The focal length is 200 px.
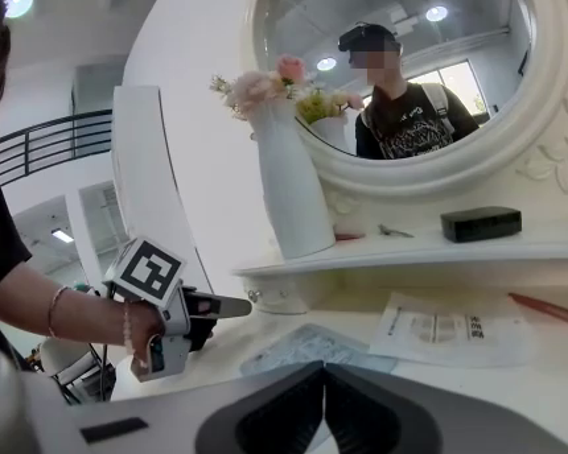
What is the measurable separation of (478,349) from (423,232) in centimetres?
14.3

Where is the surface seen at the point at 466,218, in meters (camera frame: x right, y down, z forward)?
(0.156, -0.015, 0.130)

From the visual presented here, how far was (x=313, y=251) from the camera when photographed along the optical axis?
28.3 centimetres

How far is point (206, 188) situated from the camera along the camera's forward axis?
2.509ft

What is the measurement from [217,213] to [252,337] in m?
0.546

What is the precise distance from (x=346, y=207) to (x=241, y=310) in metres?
0.230

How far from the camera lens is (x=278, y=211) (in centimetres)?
29.8

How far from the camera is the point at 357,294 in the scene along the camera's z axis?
290mm

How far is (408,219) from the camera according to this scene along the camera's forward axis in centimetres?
24.0

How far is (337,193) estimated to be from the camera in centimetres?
31.5

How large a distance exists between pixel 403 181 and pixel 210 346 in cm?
37.4

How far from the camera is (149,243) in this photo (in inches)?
8.84

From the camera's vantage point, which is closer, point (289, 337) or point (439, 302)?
point (439, 302)

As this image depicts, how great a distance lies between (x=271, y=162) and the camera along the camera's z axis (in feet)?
0.978

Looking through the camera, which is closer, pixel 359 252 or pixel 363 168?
pixel 359 252

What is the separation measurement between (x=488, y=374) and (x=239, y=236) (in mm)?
636

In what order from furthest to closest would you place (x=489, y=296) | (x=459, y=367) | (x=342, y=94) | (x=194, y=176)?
(x=194, y=176), (x=342, y=94), (x=489, y=296), (x=459, y=367)

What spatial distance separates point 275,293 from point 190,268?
789 mm

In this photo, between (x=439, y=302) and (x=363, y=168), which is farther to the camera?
(x=363, y=168)

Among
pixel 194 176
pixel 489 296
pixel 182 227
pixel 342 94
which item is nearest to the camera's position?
pixel 489 296

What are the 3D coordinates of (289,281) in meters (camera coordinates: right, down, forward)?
(0.007, 0.082, 0.296)

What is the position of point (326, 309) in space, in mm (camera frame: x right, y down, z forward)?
(62, 124, 277)

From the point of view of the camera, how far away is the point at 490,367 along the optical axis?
0.074 m
